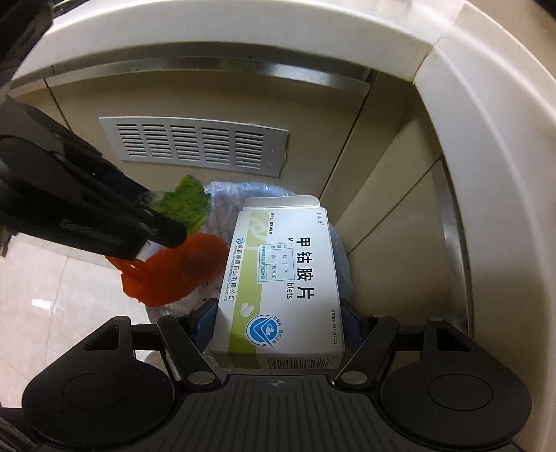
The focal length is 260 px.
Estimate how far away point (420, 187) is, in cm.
17.4
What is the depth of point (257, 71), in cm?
18.3
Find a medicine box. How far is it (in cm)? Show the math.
Pixel: (281, 278)
Opposite edges: (222, 283), (336, 282)
Size in the image = √((336 - 222)² + (283 - 282)²) = 114 px
Physical size ≈ 6.1 cm
Depth = focal length · physical size / size in the image = 260 · 6.1 / 114 = 13.9 cm
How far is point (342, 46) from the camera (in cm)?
13.4
